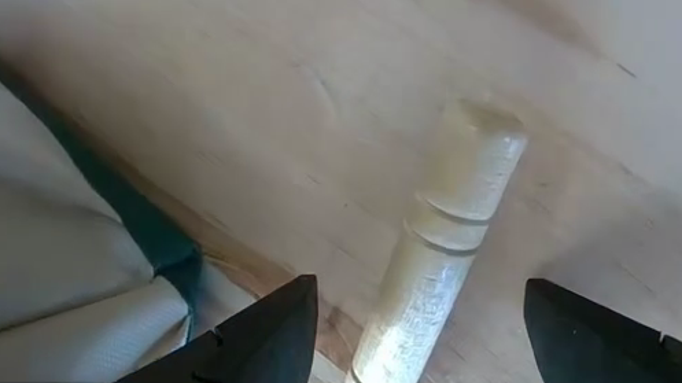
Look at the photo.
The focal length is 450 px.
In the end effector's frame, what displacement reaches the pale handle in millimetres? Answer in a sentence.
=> Measured from the fingertips in the gripper frame, the pale handle lies 0 mm to the right, 10 mm up and 10 mm back.
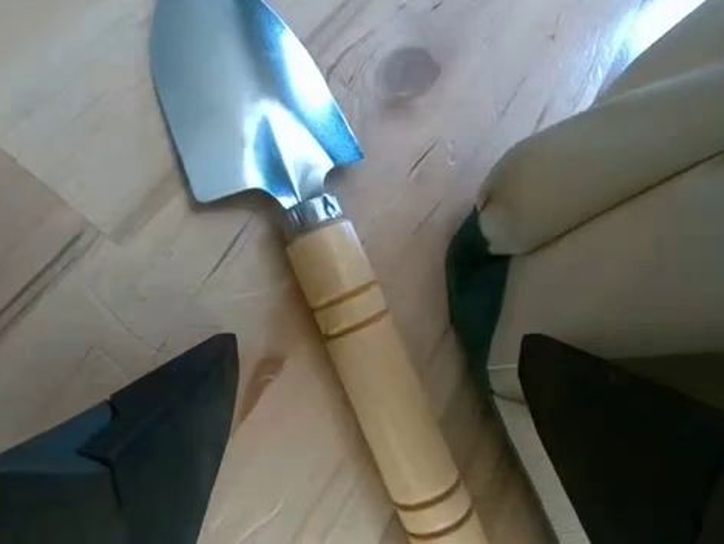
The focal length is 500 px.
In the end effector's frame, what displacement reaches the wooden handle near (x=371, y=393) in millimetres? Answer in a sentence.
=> Measured from the fingertips in the gripper frame, the wooden handle near (x=371, y=393) lies 4 mm to the left, 12 mm down and 1 mm forward.
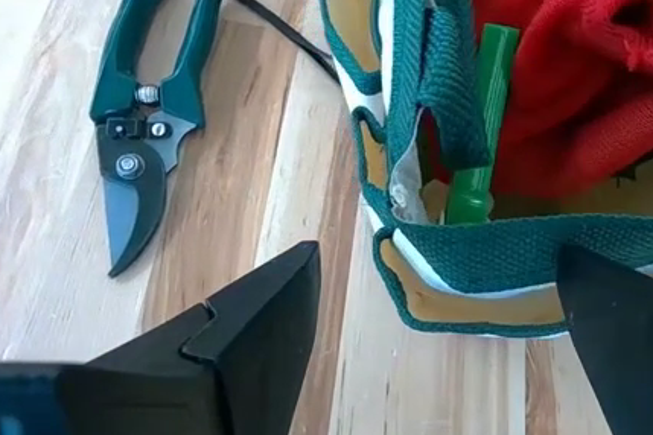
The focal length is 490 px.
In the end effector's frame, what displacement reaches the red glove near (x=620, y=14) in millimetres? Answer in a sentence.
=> Measured from the fingertips in the gripper frame, the red glove near (x=620, y=14) lies 47 mm to the right, 54 mm up and 35 mm forward.
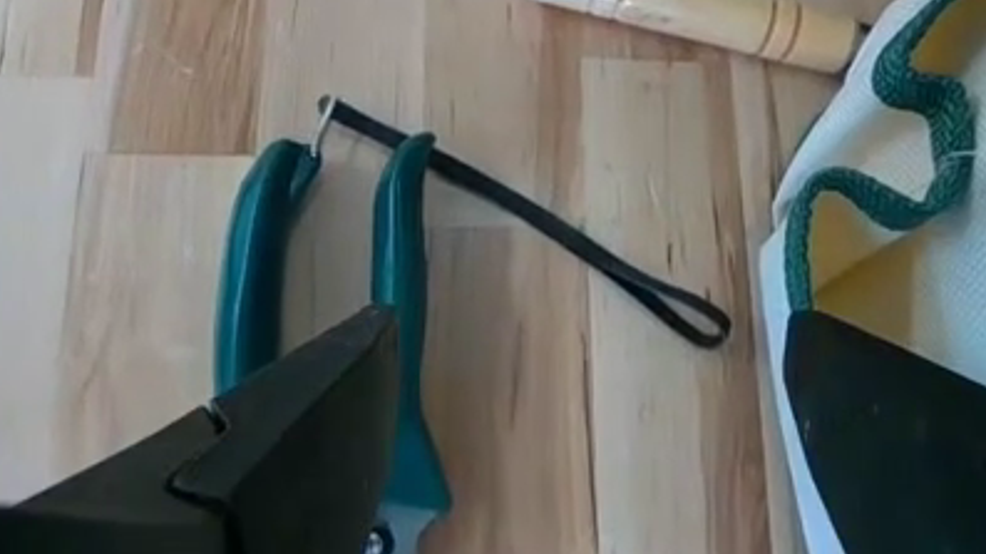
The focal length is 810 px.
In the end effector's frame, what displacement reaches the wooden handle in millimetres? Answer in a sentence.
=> Measured from the fingertips in the gripper frame, the wooden handle lies 37 mm to the right, 35 mm up and 135 mm forward.
